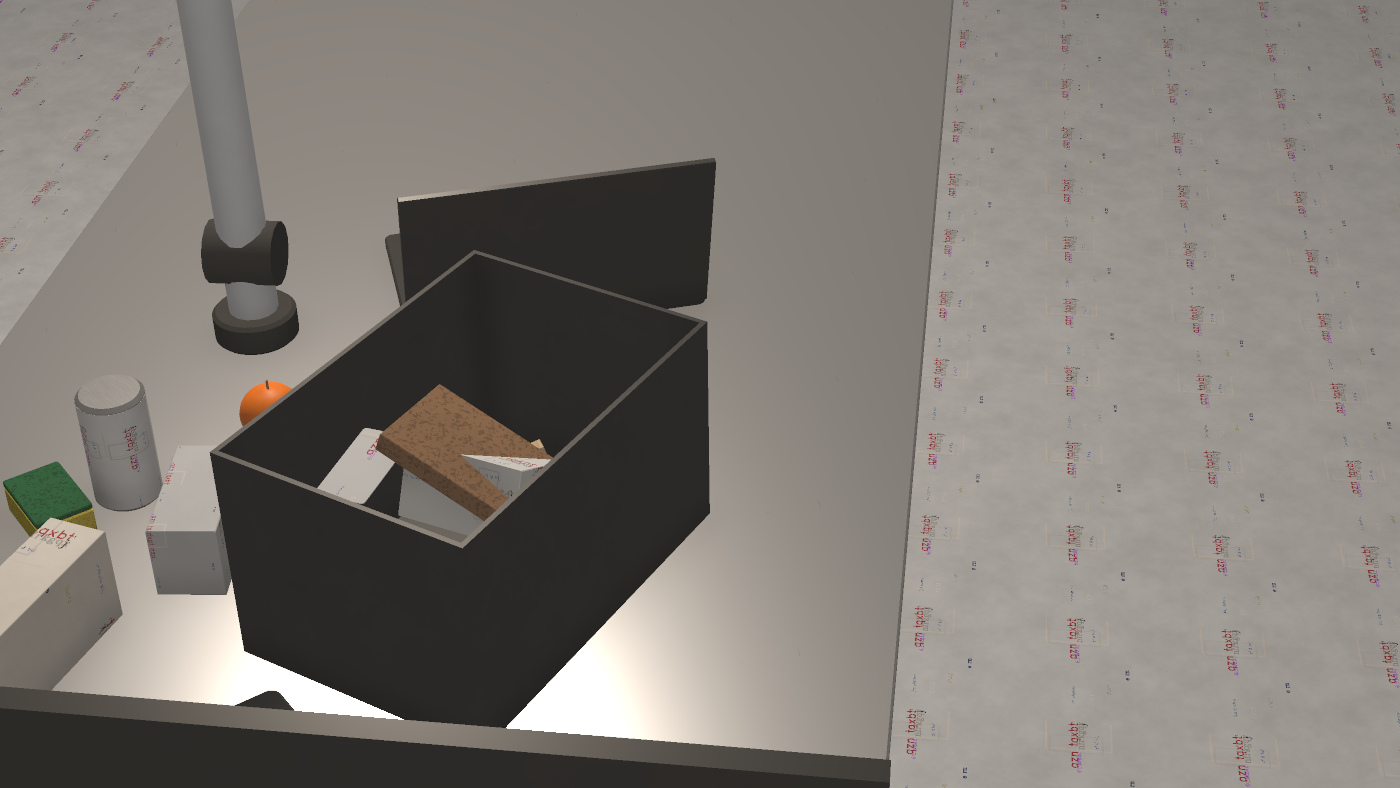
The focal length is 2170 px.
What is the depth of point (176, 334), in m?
2.375
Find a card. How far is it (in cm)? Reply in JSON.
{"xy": [358, 469], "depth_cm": 190.3}
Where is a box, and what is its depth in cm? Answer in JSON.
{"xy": [443, 445], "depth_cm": 189.6}
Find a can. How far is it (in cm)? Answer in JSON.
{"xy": [119, 442], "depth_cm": 206.3}
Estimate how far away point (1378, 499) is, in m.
3.258
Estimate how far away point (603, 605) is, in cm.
195.3
